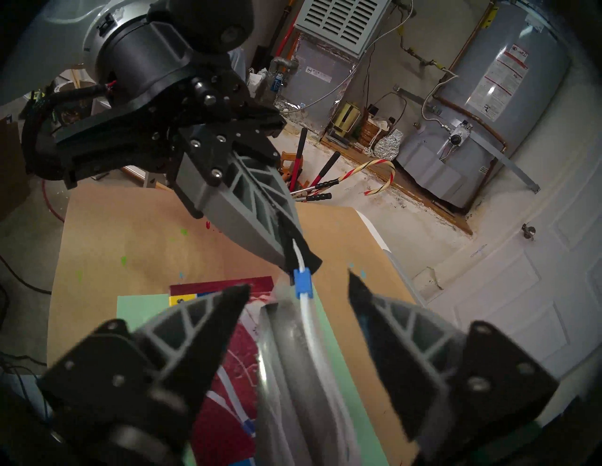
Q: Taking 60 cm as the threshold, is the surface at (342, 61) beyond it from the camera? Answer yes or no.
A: yes
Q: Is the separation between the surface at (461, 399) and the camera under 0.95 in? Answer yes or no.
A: no
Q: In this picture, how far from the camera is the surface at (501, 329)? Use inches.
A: 35.4 in
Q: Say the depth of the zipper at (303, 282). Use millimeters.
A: 115 mm
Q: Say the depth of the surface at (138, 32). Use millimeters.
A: 96 mm
